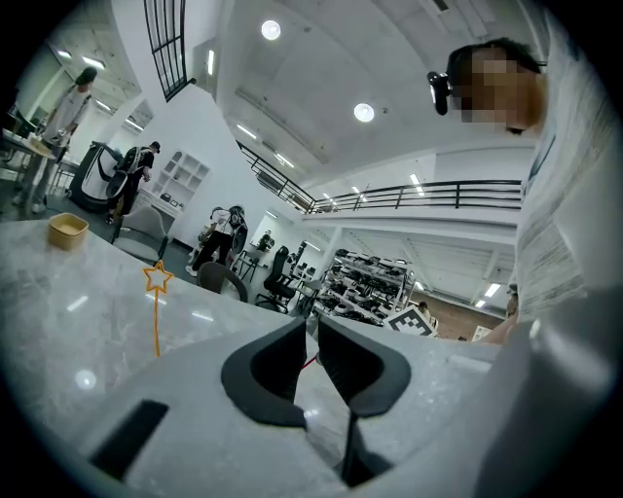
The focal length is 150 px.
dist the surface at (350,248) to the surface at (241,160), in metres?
4.353 m
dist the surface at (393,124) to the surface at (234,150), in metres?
4.658 m
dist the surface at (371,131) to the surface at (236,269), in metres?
5.992 m
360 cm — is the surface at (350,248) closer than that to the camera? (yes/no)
no
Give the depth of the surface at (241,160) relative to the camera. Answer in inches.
126.2 in
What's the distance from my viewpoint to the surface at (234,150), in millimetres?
3034 mm
